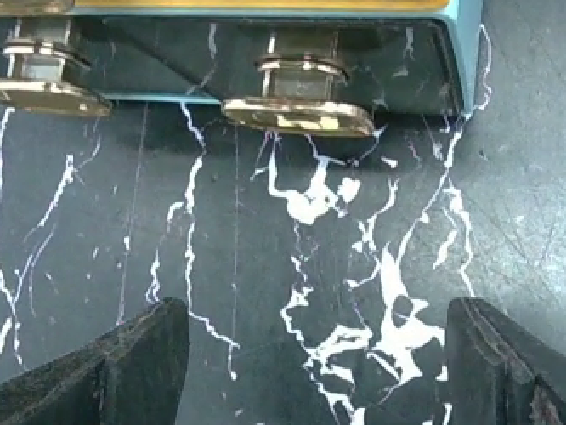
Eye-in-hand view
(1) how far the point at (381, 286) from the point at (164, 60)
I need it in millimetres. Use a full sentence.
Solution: The actual distance between the point at (381, 286) and the point at (164, 60) is close to 91 millimeters.
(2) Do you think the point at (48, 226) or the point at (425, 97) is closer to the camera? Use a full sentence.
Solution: Of the point at (48, 226) and the point at (425, 97), the lower depth value goes to the point at (425, 97).
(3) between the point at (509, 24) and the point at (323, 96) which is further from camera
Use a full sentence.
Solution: Of the point at (509, 24) and the point at (323, 96), the camera is farther from the point at (509, 24).
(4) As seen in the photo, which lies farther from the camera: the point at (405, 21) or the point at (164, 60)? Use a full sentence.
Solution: Out of the point at (405, 21) and the point at (164, 60), the one further from the camera is the point at (164, 60).
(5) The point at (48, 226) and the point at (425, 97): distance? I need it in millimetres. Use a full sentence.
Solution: Measured in 3D, the distance from the point at (48, 226) to the point at (425, 97) is 141 millimeters.
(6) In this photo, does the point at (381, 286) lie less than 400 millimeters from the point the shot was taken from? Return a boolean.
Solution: True
